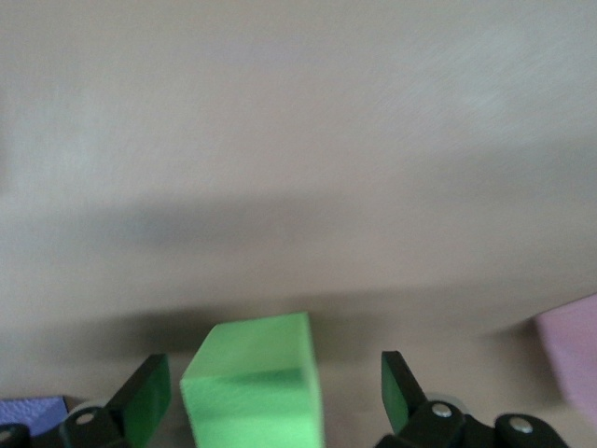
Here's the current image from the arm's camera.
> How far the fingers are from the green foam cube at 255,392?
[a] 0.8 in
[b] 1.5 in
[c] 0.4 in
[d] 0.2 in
[a] 0.8 in
